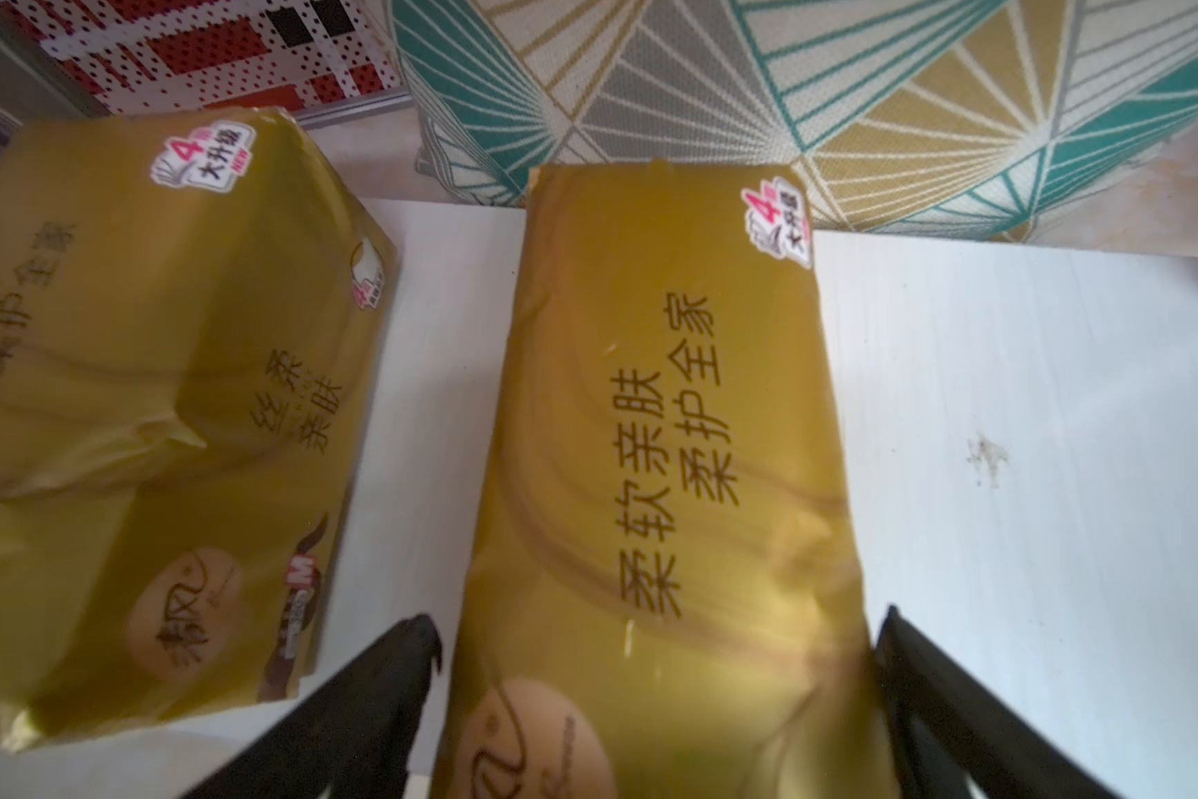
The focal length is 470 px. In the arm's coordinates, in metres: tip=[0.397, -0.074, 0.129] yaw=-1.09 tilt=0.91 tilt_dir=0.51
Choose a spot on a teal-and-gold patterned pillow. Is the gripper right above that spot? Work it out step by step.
Teal-and-gold patterned pillow: pixel (838, 79)
Where the gripper would land: (647, 643)
Gap right in the image ≈ 0.055 m
Gap up in the image ≈ 0.132 m
Image right, in the arm's axes = (cos(yaw), sin(yaw)) = (cos(-1.09), sin(-1.09)) = (0.462, -0.887)
Image up, in the arm's axes = (-sin(yaw), cos(yaw)) = (0.887, 0.462)
Move = gap right × image right + gap up × image up = 0.055 × (0.462, -0.887) + 0.132 × (0.887, 0.462) = (0.142, 0.012) m
Target = tip + move = (0.397, -0.074) + (0.142, 0.012) = (0.539, -0.062) m
Length of the move = √(0.142² + 0.012²) = 0.143 m
Lined up (within 0.02 m)? 0.143 ≥ 0.02, so no
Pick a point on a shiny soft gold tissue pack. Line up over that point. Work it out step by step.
Shiny soft gold tissue pack: pixel (658, 416)
Where the gripper would land: (647, 643)
Gap right in the image ≈ 0.003 m
Gap up in the image ≈ 0.037 m
Image right, in the arm's axes = (cos(yaw), sin(yaw)) = (cos(-1.09), sin(-1.09)) = (0.462, -0.887)
Image up, in the arm's axes = (-sin(yaw), cos(yaw)) = (0.887, 0.462)
Move = gap right × image right + gap up × image up = 0.003 × (0.462, -0.887) + 0.037 × (0.887, 0.462) = (0.034, 0.014) m
Target = tip + move = (0.397, -0.074) + (0.034, 0.014) = (0.431, -0.060) m
Length of the move = √(0.034² + 0.014²) = 0.037 m
Lined up already (within 0.02 m)? 0.037 ≥ 0.02, so no
